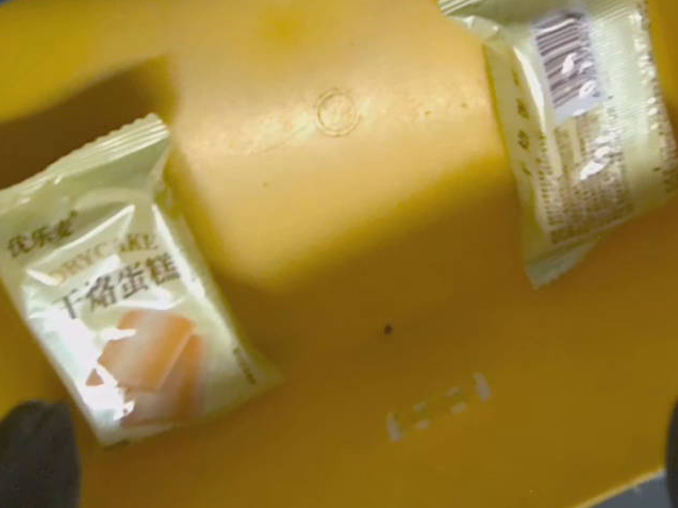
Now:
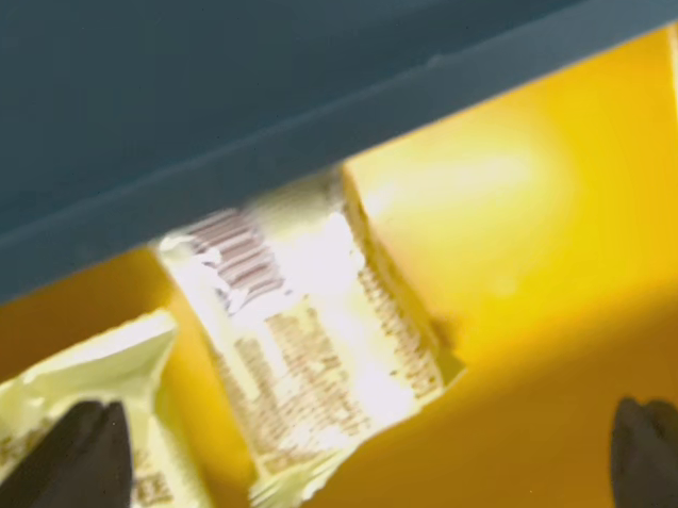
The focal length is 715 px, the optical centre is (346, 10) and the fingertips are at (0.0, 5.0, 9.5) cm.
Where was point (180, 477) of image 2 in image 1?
[185, 259]
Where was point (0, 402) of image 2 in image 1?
[37, 199]
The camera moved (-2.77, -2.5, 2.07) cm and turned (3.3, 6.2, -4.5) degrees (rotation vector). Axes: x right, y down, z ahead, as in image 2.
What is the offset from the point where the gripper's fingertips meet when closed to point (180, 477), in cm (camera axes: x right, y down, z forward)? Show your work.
Same point in image 1: (185, 259)
Lens distortion: small
With the camera's turn undone = (185, 259) rotated by (-3.3, -6.2, 4.5) degrees = (75, 298)
Shift in y = 298 - 477 = -179 px
Pixels from centre = 298 - 10 = 288 px
Depth = (focal length × move down - pixels from centre × move ahead) / shift = (715 × (-2.5) - 288 × 2.07) / (-179) = (-1787.5 - 596.16) / (-179) = -2383.66 / (-179) = 13.3 cm
Right of the camera ≈ -3.1 cm
Down from the camera ≈ 8.1 cm
Offset = (right, down, depth) - fingertips = (-3.1, 8.1, 13.3) - (0.0, 5.0, 9.5) = (-3.1, 3.1, 3.8) cm
Would closing now pinch that exact spot? no
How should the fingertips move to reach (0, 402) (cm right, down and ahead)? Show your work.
Same point in image 1: (37, 199)
Lens distortion: small
With the camera's turn undone = (37, 199) rotated by (-3.3, -6.2, 4.5) degrees = (-83, 226)
Shift in y = 226 - 402 = -176 px
Pixels from centre = 226 - 10 = 216 px
Depth = (focal length × move down - pixels from centre × move ahead) / shift = (715 × (-2.5) - 216 × 2.07) / (-176) = (-1787.5 - 447.12) / (-176) = -2234.62 / (-176) = 12.7 cm
Right of the camera ≈ -6.2 cm
Down from the camera ≈ 6.5 cm
Offset = (right, down, depth) - fingertips = (-6.2, 6.5, 12.7) - (0.0, 5.0, 9.5) = (-6.2, 1.5, 3.2) cm
Would closing now pinch that exact spot? no
